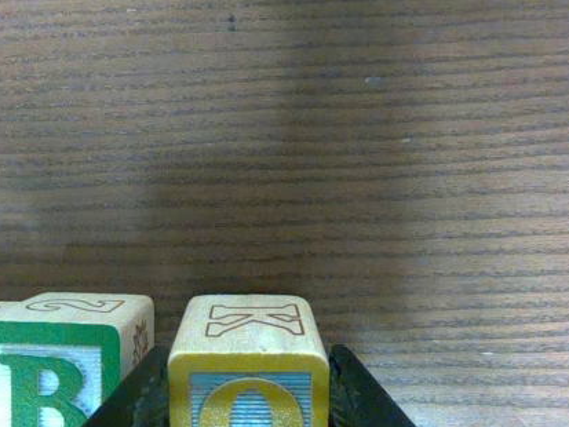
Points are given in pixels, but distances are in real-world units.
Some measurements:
dist pixel (429,272) to pixel (493,327)?
I get 2.2 centimeters.
Looking at this photo, what's the depth of pixel (313,22)?
I'd say 11.4 centimeters.
Tell me the distance from the viewpoint to pixel (331,229).
It's roughly 11.5 centimeters from the lens.
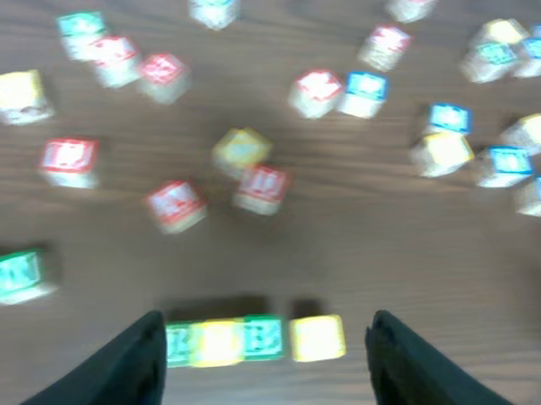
dist pixel (280,261) to pixel (209,330)?
I get 8.7 centimeters.
Looking at this photo, what's the depth of pixel (95,169)?
I'd say 32.4 centimeters.
Tell me the distance from the viewpoint to pixel (244,239).
It's roughly 32.1 centimeters from the lens.
